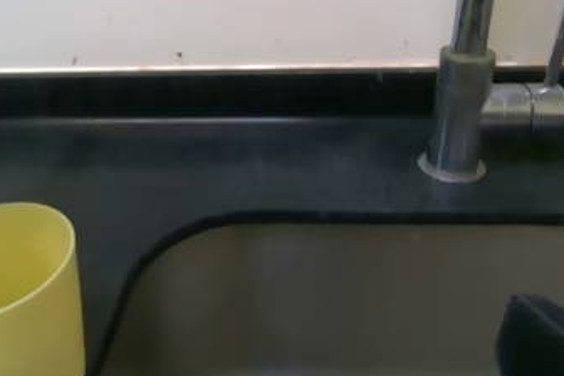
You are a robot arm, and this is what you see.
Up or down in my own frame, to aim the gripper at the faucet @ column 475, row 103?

Down

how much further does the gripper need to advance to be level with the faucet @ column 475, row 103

29.0 cm

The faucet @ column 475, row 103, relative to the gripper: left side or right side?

Right

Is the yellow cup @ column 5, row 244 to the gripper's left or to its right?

Left

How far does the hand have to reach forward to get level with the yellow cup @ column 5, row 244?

13.8 cm

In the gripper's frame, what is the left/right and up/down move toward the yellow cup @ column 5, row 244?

Left: 11.5 cm / down: 10.8 cm

